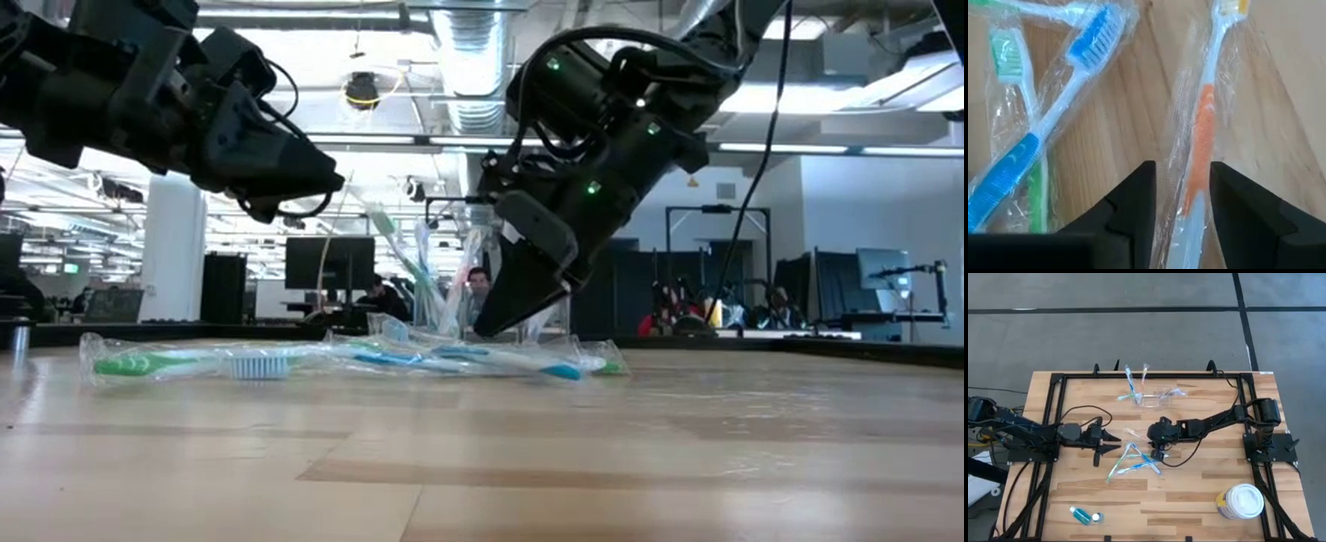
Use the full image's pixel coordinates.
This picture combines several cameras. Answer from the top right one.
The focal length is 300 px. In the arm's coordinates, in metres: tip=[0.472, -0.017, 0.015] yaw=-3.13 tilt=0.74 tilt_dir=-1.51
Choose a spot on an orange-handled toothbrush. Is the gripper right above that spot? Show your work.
Orange-handled toothbrush: pixel (1202, 121)
Spot straight below the gripper: (1181, 184)
Gap right in the image ≈ 0.011 m
Gap up in the image ≈ 0.029 m
Image right, in the arm's axes = (cos(yaw), sin(yaw)) = (cos(-3.13), sin(-3.13)) = (-1.000, -0.012)
Image up, in the arm's axes = (-sin(yaw), cos(yaw)) = (0.012, -1.000)
Move = gap right × image right + gap up × image up = 0.011 × (-1.000, -0.012) + 0.029 × (0.012, -1.000) = (-0.011, -0.029) m
Target = tip + move = (0.472, -0.017) + (-0.011, -0.029) = (0.461, -0.046) m
Length of the move = √((-0.011)² + (-0.029)²) = 0.031 m
Lined up (within 0.02 m)? 0.031 ≥ 0.02, so no
